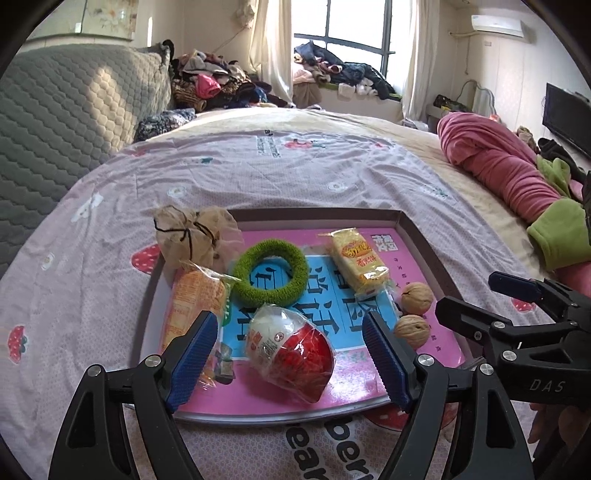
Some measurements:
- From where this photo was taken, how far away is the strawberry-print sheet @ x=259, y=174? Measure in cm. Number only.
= 39.1
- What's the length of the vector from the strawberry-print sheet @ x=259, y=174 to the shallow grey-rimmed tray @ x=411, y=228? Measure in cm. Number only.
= 27.1
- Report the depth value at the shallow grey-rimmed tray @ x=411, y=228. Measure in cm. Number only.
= 27.5
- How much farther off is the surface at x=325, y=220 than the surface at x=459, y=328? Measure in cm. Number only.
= 19.0
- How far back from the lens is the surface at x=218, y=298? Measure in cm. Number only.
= 16.9
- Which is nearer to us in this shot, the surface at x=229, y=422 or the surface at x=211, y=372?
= surface at x=229, y=422
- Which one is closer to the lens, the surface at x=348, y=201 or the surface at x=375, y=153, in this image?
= surface at x=348, y=201
